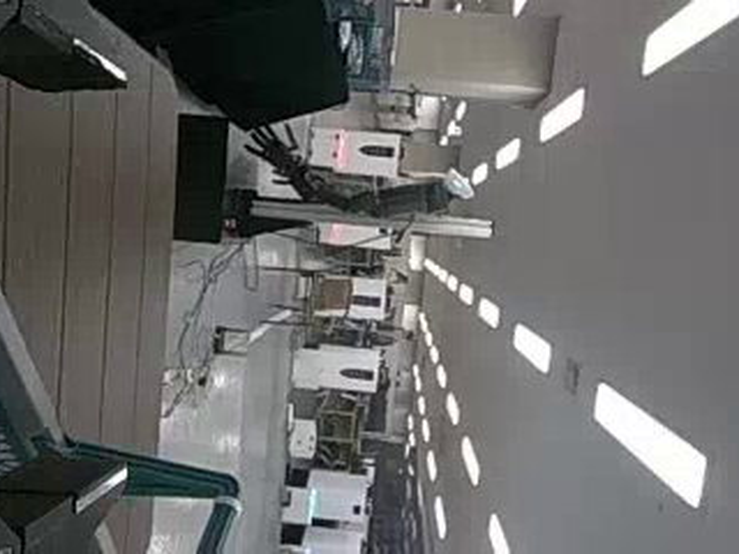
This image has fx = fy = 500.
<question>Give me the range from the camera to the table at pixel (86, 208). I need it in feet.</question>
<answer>around 1.9 feet</answer>
